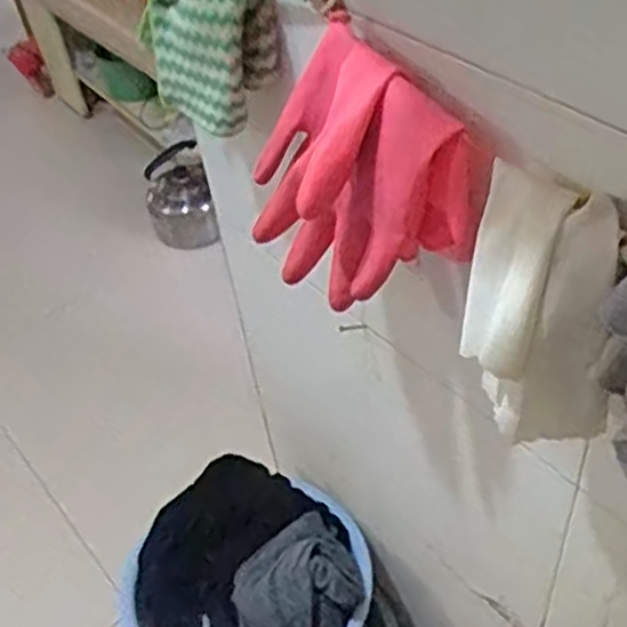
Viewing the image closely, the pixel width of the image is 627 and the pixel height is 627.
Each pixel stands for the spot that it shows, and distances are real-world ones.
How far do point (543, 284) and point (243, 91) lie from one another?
1.035ft

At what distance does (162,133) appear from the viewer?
195.4 centimetres

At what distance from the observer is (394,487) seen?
3.153ft

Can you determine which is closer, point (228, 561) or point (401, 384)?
point (401, 384)

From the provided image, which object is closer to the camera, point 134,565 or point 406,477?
point 406,477

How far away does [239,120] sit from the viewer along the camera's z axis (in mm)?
646

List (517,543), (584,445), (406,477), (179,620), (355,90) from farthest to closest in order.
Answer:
(179,620), (406,477), (517,543), (584,445), (355,90)

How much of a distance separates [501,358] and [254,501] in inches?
28.59

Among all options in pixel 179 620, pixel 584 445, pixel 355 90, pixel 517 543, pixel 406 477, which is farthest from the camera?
pixel 179 620

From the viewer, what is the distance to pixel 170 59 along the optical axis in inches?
25.71

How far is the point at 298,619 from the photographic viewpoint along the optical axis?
0.97 metres

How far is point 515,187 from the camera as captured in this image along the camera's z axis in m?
0.44

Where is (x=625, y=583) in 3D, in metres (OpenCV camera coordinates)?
(0.256, 0.221, 0.658)

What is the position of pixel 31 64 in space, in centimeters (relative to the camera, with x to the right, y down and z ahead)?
(-85.5, -75.5, 241.8)

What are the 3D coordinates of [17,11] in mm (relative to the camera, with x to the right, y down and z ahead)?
(-850, -867, 2287)

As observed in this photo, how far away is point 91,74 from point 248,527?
1629mm

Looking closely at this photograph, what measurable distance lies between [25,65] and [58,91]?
18.8 cm

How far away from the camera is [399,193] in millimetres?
504

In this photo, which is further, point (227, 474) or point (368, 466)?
point (227, 474)

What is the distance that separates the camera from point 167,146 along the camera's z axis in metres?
1.94

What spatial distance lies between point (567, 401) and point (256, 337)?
0.64 m

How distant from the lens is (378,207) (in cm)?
51.8

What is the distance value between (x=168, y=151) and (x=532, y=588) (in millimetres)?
1432
